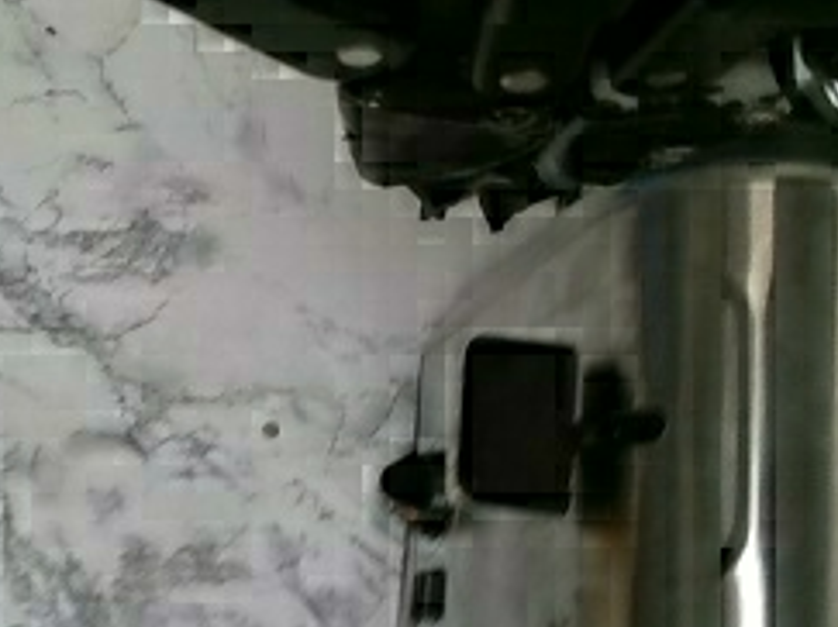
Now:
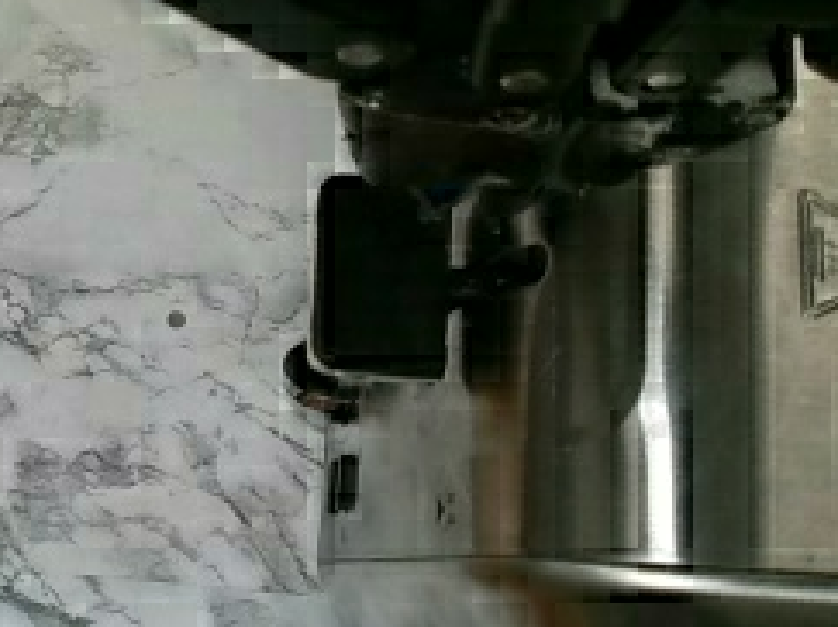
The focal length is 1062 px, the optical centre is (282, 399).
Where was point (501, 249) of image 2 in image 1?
[617, 407]
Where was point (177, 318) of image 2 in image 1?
[272, 429]
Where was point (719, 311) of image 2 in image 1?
[810, 480]
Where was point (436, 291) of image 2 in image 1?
[562, 437]
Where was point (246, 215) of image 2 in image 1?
[337, 337]
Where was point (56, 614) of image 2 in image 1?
out of view
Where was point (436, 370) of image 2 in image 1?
[561, 507]
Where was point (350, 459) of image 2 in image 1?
[439, 574]
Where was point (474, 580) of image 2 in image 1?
out of view
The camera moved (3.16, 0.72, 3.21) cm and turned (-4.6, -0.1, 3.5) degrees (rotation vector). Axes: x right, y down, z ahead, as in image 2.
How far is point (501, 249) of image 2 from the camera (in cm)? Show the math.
Same point in image 1: (617, 407)
Lens distortion: small
Without the rotation = (617, 407) rotated by (4.6, 0.1, -3.5) degrees = (617, 301)
Disparity in x = 617 - 501 = 116 px
Pixels from centre = 617 - 282 = 335 px
Depth = (focal length · move right - pixels from centre · move ahead) / disparity = (1062 · 3.16 - 335 · 3.21) / 116 = (3355.92 - 1075.35) / 116 = 2280.57 / 116 = 19.7 cm
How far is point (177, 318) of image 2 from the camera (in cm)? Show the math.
Same point in image 1: (272, 429)
Lens distortion: small
Without the rotation = (272, 429) rotated by (4.6, 0.1, -3.5) degrees = (273, 344)
Disparity in x = 273 - 177 = 96 px
Pixels from centre = 273 - 282 = -9 px
Depth = (focal length · move right - pixels from centre · move ahead) / disparity = (1062 · 3.16 - (-9) · 3.21) / 96 = (3355.92 - (-28.89)) / 96 = 3384.81 / 96 = 35.3 cm
